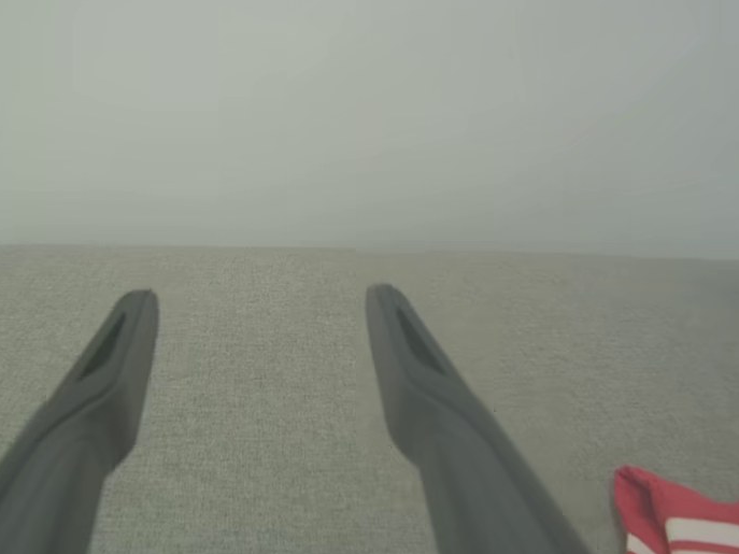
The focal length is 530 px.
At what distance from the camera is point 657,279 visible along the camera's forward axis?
44.3 cm

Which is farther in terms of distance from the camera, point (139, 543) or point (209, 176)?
point (209, 176)

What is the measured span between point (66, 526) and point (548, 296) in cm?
37.6

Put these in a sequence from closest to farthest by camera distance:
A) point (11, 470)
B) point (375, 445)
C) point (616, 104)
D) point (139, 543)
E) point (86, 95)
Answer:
point (11, 470) → point (139, 543) → point (375, 445) → point (86, 95) → point (616, 104)

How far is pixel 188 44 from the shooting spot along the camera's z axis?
49.7cm

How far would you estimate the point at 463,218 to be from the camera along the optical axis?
639mm

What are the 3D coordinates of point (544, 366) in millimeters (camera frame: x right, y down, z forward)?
(100, 52, 324)

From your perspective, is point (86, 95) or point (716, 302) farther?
point (86, 95)

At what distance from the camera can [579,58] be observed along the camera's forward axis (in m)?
0.57

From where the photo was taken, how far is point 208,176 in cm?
56.6

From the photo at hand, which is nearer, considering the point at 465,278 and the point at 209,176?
the point at 465,278

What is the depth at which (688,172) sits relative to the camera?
657 millimetres

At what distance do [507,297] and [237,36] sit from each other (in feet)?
1.17

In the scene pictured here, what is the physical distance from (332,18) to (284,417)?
405 mm

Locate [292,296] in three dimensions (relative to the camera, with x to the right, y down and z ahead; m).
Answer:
(-0.054, 0.013, 0.364)

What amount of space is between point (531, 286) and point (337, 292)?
145 mm

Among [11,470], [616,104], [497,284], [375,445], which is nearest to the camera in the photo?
[11,470]

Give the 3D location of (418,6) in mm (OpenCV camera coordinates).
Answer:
(47, -263, 516)

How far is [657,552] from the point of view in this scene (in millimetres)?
220

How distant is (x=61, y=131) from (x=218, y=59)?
0.621 ft

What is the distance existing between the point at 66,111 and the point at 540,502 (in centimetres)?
59.3

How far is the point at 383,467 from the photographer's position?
245mm

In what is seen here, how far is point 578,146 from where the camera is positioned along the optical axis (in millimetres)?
619
